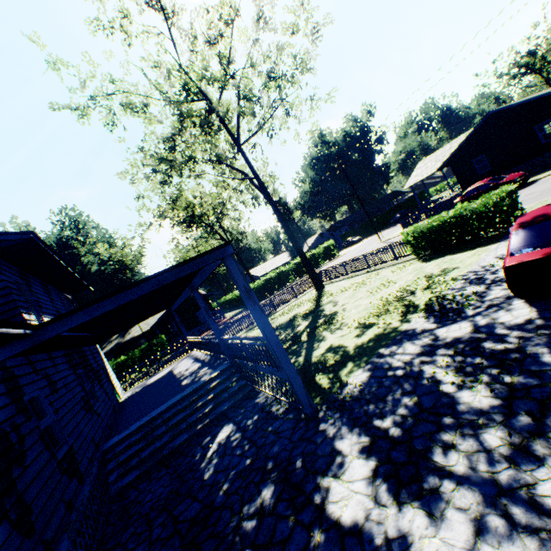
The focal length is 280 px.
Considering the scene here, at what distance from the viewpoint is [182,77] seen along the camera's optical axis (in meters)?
18.7

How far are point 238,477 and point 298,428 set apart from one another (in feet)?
5.15

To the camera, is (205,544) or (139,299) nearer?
(205,544)

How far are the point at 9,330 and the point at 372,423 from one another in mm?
6007

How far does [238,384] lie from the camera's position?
9578 mm

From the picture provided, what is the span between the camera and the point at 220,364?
11352mm

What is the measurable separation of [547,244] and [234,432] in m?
8.52

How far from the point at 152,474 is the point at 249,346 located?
171 inches

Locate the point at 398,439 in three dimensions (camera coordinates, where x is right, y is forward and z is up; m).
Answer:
(2.02, 4.53, -2.70)

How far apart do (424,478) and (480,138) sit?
109ft

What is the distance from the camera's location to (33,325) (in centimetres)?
440

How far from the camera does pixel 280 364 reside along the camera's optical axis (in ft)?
21.1

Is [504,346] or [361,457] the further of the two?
[504,346]

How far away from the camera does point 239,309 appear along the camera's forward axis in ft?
159

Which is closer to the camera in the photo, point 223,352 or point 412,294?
point 412,294

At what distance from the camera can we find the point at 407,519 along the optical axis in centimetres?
333

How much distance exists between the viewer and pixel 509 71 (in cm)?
6300

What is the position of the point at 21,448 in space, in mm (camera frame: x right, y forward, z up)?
(-4634, 5035, -3155)

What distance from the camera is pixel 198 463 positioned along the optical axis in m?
6.98

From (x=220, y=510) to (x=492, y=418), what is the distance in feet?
15.8

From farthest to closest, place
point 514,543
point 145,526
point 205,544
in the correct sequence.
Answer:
point 145,526
point 205,544
point 514,543

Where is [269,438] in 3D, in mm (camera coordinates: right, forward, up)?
(-130, 6418, -3801)

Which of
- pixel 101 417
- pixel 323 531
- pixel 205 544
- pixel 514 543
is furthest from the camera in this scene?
pixel 101 417
